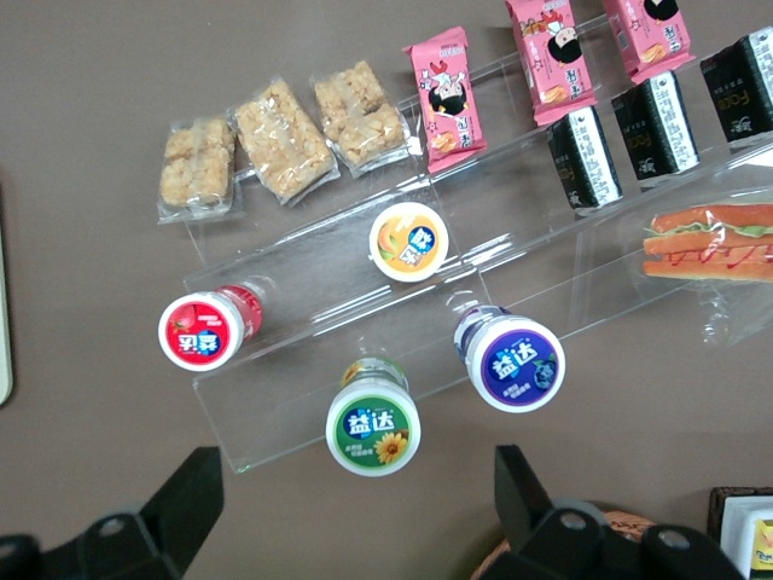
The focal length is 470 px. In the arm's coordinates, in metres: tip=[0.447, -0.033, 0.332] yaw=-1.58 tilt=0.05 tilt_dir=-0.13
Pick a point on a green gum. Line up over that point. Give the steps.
Green gum: pixel (372, 423)
Going straight down, the gripper lands at: (382, 317)
Error right in the picture ≈ -0.002 m
Error up in the picture ≈ -0.031 m
Picture right, in the arm's axes = (cos(yaw), sin(yaw)) = (cos(-1.58), sin(-1.58)) = (-0.009, -1.000)
Picture up, in the arm's axes = (-sin(yaw), cos(yaw)) = (1.000, -0.009)
Move = error right · picture right + error up · picture up = -0.002 · (-0.009, -1.000) + (-0.031) · (1.000, -0.009) = (-0.031, 0.002) m
Target = tip + move = (0.447, -0.033) + (-0.031, 0.002) = (0.416, -0.031) m
Distance to move = √((-0.031)² + 0.002²) = 0.031 m
Lined up before moving (within 0.02 m)? 0.031 ≥ 0.02, so no
